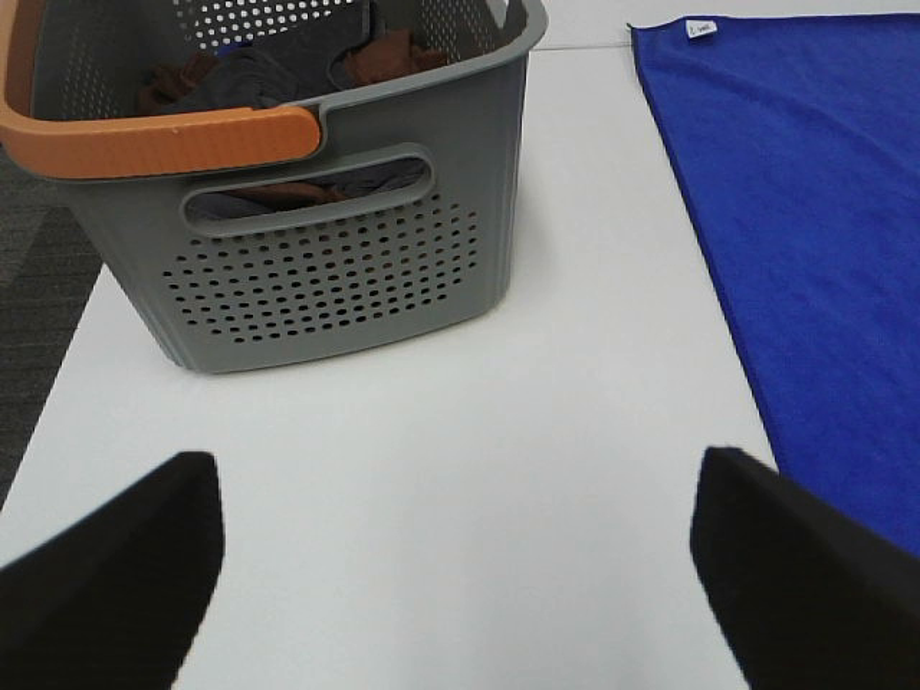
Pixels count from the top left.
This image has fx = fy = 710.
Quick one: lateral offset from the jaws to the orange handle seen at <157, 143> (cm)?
Probably 12.3 centimetres left.
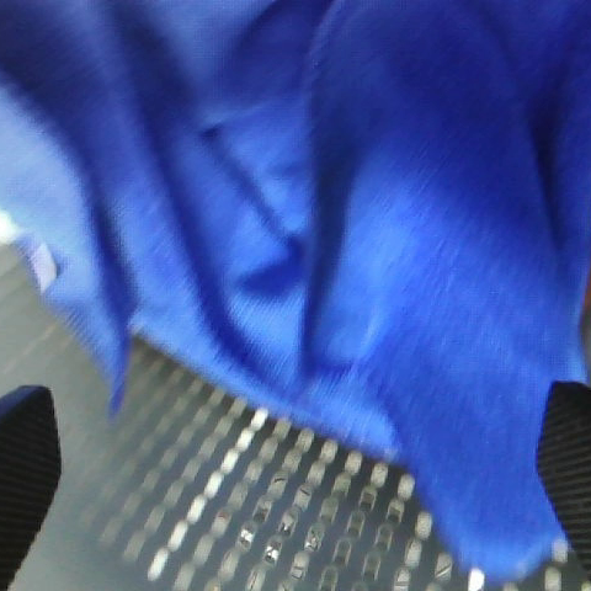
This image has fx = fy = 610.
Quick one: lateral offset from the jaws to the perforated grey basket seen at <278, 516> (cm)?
Probably 0.6 centimetres left.
